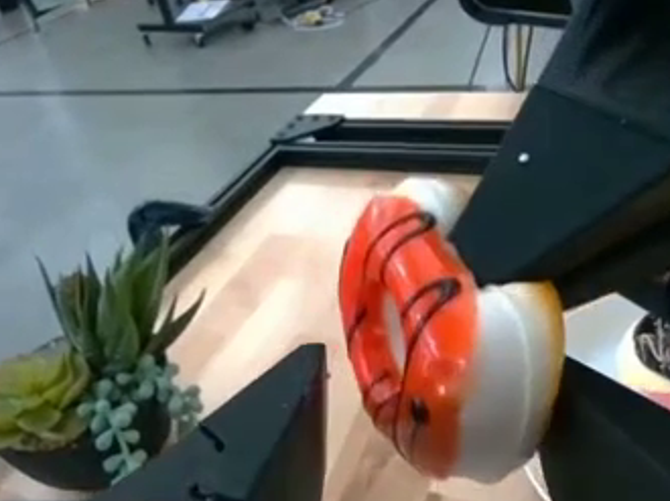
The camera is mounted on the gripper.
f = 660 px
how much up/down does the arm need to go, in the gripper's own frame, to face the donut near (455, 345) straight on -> up: 1.5 centimeters
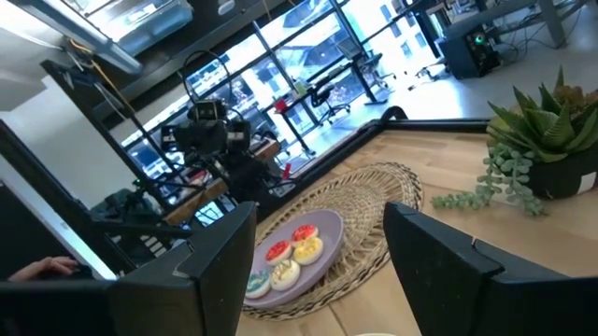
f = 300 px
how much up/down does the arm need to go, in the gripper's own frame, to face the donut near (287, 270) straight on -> down: 23.5 centimeters
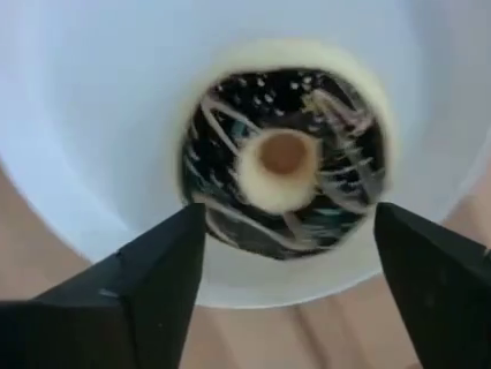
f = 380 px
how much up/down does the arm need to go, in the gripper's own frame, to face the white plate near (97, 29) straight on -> up: 5.2 centimeters
